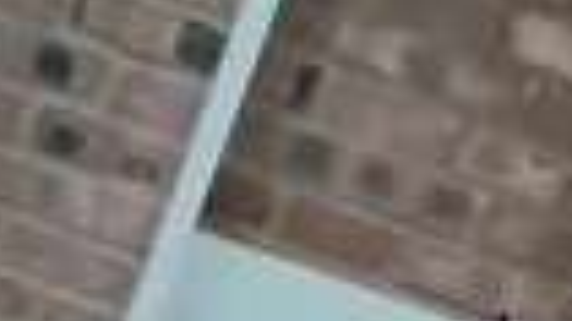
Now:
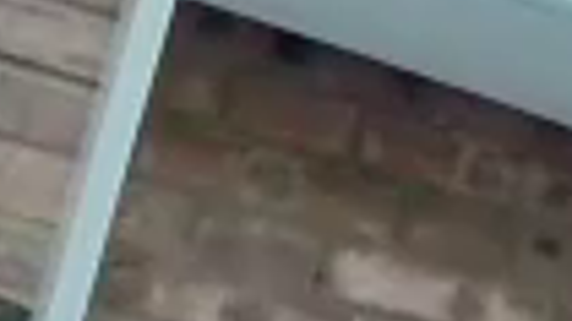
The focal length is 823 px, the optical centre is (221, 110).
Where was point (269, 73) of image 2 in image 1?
out of view
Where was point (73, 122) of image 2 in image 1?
out of view
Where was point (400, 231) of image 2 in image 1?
out of view
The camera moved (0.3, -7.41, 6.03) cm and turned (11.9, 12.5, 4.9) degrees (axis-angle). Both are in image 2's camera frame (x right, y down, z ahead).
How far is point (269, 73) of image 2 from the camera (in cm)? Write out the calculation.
Match in image 1: out of view, so can't triangulate
Depth by eye ≈ 70.4 cm
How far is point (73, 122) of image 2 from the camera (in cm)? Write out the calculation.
Match in image 1: out of view, so can't triangulate
Depth by eye ≈ 67.7 cm
